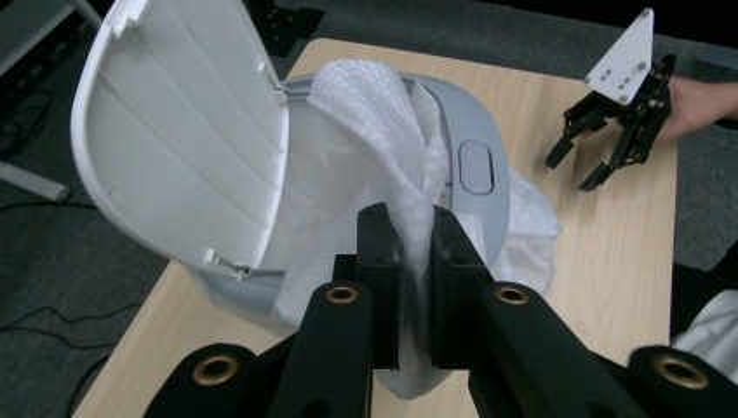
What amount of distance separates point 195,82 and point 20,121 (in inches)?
83.42

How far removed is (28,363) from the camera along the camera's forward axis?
3.830 feet

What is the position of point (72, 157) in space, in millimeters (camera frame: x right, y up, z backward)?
(-1226, 214, -1546)

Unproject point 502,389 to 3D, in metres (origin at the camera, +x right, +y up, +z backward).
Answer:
(0.024, -0.032, -0.068)

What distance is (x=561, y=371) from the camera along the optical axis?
5.3 cm

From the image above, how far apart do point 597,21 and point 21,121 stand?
237.6cm

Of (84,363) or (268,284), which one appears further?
(84,363)

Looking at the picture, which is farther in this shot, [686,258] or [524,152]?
[686,258]

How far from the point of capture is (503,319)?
6.5cm

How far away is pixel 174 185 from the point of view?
0.605 ft

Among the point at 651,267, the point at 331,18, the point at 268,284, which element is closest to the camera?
the point at 268,284

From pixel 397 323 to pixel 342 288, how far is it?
0.055 ft

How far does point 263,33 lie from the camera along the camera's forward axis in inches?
69.29

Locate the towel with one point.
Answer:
[383,131]

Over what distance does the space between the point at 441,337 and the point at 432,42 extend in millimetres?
1713

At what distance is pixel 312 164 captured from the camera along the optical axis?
35.6 centimetres

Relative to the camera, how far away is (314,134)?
0.335 m

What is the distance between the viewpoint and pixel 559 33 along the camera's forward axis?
5.038 ft
